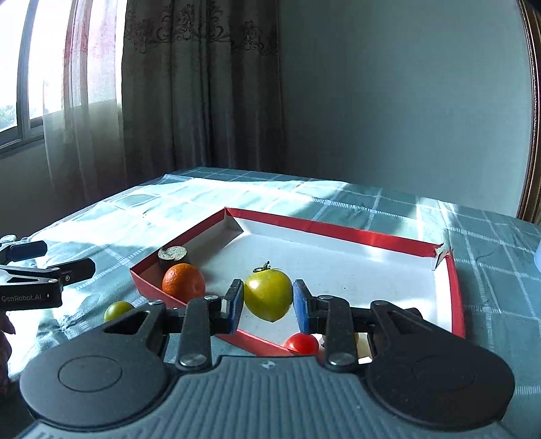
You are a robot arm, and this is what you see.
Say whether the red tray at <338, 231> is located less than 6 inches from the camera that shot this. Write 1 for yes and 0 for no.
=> 0
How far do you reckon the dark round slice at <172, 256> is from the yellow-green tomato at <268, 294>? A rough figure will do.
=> 7 inches
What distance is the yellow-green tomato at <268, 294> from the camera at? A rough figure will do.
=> 5 inches
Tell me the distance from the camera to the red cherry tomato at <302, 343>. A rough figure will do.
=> 7 inches
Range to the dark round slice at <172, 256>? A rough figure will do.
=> 11 inches
